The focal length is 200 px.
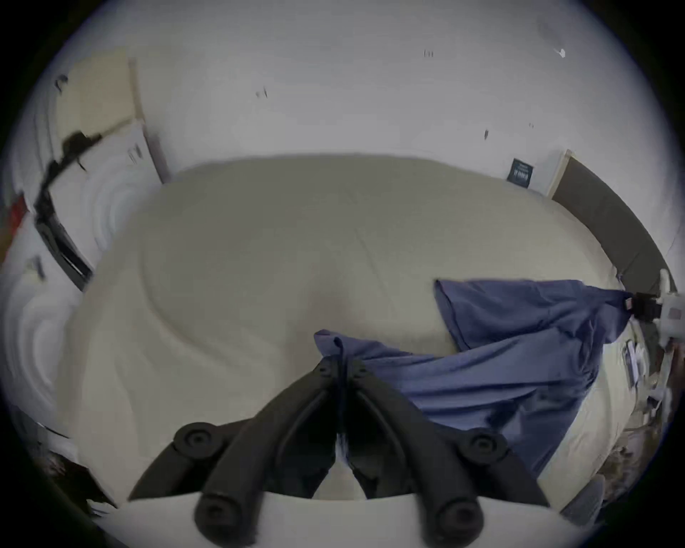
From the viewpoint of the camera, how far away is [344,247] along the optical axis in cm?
34.8

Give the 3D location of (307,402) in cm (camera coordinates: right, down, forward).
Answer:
(-1.4, 5.0, 6.8)

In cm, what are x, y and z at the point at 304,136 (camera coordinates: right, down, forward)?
(-16.0, -57.8, 70.6)

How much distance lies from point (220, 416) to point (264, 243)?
0.29m

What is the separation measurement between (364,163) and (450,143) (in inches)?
17.49

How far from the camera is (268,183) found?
528mm

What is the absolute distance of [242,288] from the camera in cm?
28.7

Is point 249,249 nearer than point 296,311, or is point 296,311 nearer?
point 296,311

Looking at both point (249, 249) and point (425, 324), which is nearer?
point (425, 324)

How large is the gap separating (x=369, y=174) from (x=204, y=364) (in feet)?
2.06

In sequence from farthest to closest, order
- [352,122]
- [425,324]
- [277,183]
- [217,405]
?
[352,122] → [277,183] → [425,324] → [217,405]

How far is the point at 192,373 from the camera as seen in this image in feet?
0.66

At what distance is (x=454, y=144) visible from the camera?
692 mm

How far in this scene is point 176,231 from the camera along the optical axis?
38.4cm

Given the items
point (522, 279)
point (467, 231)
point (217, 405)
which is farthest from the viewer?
point (467, 231)

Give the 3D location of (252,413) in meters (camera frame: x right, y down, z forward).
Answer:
(-0.104, 0.158, 0.181)

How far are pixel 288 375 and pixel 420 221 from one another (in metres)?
0.39

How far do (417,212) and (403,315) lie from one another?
0.919 feet

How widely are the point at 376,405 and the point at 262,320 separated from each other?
226mm

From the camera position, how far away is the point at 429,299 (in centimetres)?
28.3

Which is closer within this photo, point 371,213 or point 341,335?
point 341,335

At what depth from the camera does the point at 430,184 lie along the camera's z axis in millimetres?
564

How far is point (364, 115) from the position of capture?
2.096 ft
